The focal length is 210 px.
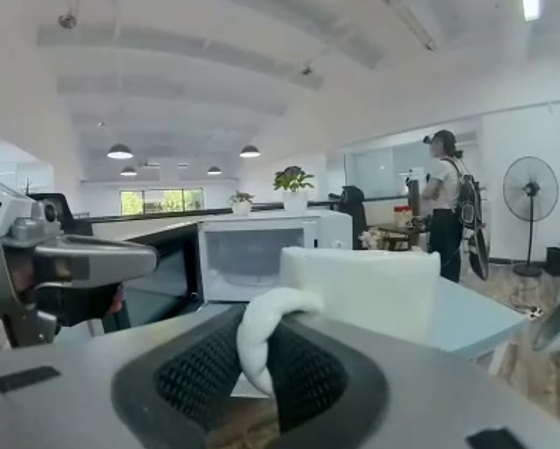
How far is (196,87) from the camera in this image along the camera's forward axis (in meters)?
3.826

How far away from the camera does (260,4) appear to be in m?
1.932

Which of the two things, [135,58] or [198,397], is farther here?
[135,58]

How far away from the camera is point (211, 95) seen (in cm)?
422.6

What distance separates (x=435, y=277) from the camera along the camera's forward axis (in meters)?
0.116

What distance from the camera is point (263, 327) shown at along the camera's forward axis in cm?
9.6

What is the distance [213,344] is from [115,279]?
0.129m

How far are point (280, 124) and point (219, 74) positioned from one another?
7.379 feet

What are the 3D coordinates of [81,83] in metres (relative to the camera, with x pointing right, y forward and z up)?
(-3.712, 2.502, 2.611)

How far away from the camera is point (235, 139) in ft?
18.225

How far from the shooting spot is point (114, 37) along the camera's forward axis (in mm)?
1954

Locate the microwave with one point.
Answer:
(259, 255)

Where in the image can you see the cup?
(358, 286)

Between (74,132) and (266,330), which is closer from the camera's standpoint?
(266,330)

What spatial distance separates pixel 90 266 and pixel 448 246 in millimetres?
2264

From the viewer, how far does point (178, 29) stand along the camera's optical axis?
2219 millimetres

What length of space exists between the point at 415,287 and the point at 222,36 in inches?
157.18

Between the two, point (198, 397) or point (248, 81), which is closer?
point (198, 397)

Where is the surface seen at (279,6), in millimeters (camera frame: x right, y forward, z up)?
(66, 2007, 2870)
